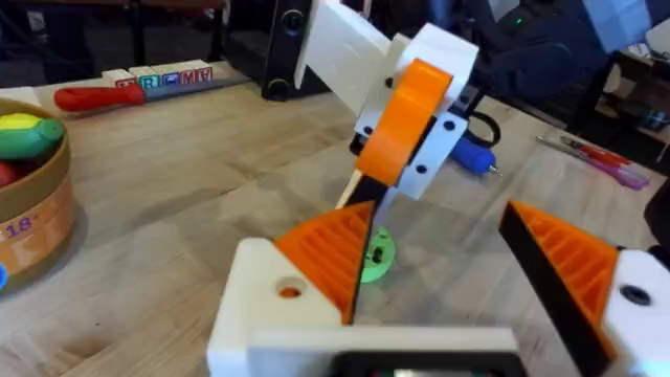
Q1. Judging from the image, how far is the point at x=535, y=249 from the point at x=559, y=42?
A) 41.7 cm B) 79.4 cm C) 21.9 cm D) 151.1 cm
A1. C)

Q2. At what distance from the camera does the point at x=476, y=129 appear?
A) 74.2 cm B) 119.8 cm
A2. A)

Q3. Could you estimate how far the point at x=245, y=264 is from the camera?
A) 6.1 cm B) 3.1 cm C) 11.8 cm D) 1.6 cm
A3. C)

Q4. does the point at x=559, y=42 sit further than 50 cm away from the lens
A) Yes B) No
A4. B)

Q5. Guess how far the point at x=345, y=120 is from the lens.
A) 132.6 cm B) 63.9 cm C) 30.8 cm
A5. B)

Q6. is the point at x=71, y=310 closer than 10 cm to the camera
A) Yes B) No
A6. B)

